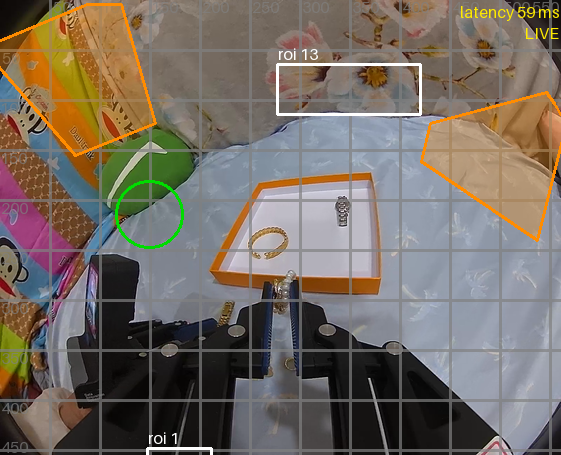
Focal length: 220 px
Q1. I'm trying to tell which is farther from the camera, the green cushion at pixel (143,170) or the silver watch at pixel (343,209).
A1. The green cushion

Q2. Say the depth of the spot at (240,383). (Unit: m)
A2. 0.182 metres

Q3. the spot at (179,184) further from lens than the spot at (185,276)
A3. Yes

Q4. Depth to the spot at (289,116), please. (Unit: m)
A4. 0.524 metres

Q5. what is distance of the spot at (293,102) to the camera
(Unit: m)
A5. 0.481 metres

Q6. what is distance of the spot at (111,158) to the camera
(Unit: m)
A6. 0.569 metres

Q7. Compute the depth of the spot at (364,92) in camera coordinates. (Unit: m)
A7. 0.405 metres

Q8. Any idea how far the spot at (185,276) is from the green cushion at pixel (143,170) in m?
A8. 0.468 metres

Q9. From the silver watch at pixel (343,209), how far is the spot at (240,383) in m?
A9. 0.262 metres

